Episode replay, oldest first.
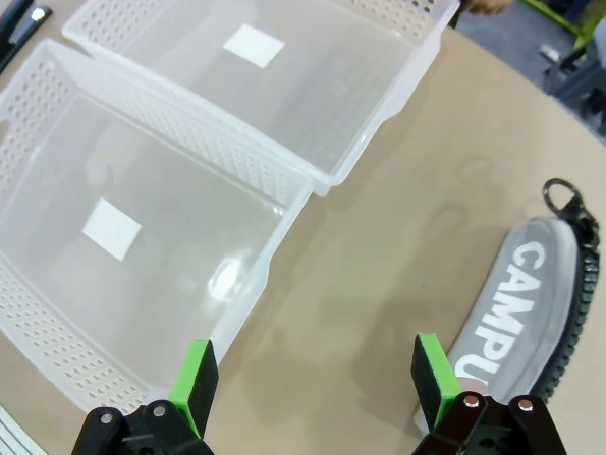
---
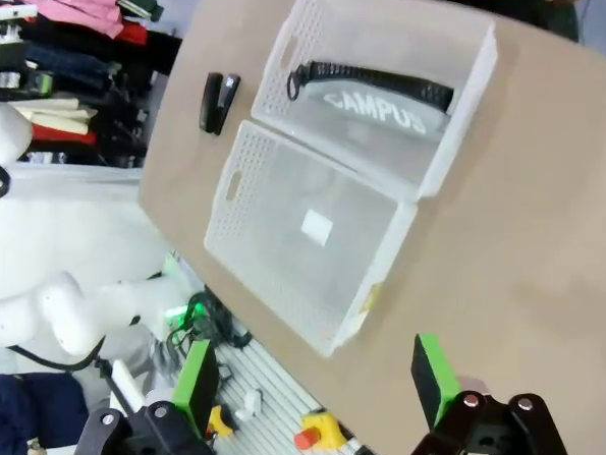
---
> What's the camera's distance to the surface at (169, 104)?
81.7 centimeters from the camera.
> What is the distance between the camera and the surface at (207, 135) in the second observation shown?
71.7 centimeters from the camera.
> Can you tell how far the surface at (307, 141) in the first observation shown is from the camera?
I'd estimate 30.4 centimeters.
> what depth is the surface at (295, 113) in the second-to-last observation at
Looks like 30.9 centimeters.
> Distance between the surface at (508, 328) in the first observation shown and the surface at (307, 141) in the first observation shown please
Roughly 22.0 centimeters.
